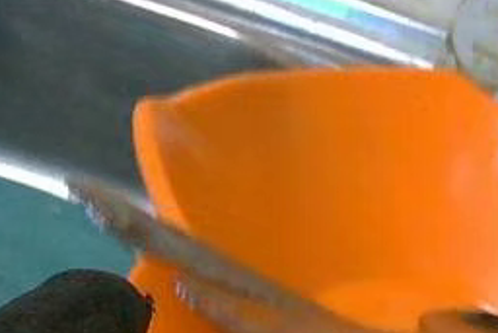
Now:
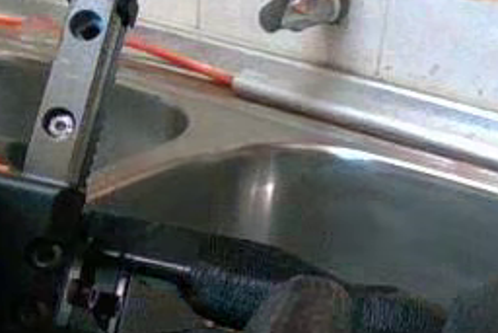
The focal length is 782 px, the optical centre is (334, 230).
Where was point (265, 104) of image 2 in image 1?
out of view
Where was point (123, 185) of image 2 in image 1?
out of view
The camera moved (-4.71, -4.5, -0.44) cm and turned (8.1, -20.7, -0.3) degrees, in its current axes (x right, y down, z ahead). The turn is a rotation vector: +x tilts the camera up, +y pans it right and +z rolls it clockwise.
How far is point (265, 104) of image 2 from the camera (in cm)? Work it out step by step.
Same point in image 1: out of view, so can't triangulate
Estimated depth ≈ 66.5 cm
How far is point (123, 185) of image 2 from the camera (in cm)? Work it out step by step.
Same point in image 1: out of view, so can't triangulate
Estimated depth ≈ 49.1 cm
